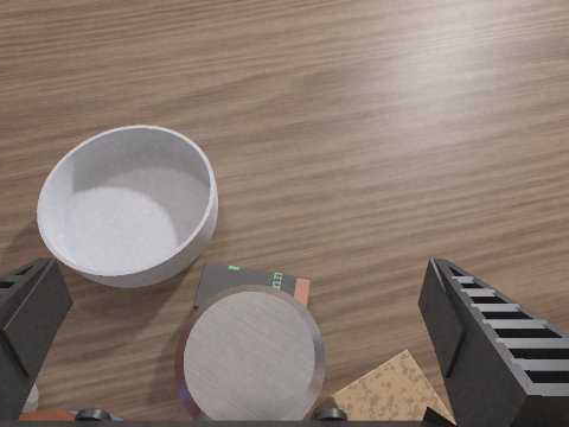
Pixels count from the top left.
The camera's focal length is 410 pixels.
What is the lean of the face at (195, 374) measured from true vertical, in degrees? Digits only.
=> 90
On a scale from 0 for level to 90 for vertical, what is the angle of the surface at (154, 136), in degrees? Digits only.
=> 88
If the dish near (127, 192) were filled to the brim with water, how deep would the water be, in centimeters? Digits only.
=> 2.8
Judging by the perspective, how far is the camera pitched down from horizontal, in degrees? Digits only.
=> 62
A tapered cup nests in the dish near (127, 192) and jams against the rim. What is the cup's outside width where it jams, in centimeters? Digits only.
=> 11.8
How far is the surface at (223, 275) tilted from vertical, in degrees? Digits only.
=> 90
